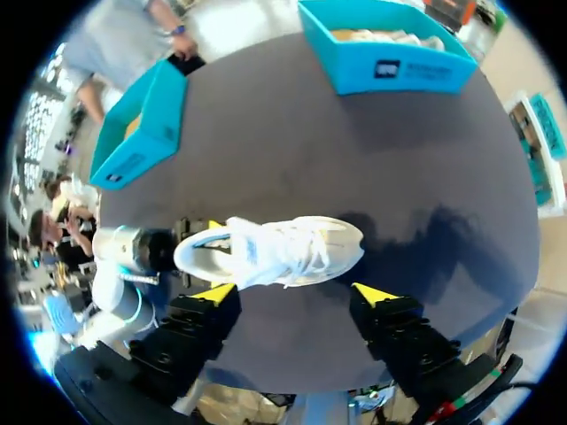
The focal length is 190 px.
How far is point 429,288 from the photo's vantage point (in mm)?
271

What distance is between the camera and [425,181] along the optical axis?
28.7 cm

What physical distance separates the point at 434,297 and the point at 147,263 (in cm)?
51.4

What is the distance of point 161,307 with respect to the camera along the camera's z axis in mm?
368

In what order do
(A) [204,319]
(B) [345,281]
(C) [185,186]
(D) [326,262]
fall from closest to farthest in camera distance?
(A) [204,319]
(D) [326,262]
(B) [345,281]
(C) [185,186]

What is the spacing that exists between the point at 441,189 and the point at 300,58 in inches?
17.80

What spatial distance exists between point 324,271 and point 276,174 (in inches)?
7.59

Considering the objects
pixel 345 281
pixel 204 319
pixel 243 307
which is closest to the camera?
pixel 204 319

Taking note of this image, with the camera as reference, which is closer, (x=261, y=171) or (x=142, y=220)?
(x=261, y=171)

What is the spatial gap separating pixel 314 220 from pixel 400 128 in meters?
0.259

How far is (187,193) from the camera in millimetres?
370

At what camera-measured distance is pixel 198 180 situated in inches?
14.46

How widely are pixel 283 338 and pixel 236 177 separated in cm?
33.3

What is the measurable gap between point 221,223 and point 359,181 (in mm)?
274

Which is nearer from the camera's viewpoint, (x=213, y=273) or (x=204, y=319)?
(x=204, y=319)

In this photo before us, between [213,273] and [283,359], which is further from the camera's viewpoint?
[283,359]

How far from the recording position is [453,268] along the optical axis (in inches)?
10.38

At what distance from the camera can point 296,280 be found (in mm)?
242

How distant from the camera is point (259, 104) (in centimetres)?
35.6

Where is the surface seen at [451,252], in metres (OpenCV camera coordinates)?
(0.305, 0.069, 0.268)

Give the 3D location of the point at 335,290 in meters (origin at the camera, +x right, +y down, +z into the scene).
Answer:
(0.069, 0.128, 0.304)

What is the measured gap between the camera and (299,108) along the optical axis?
339 millimetres

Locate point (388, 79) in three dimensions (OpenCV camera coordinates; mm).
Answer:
(190, -284, 268)
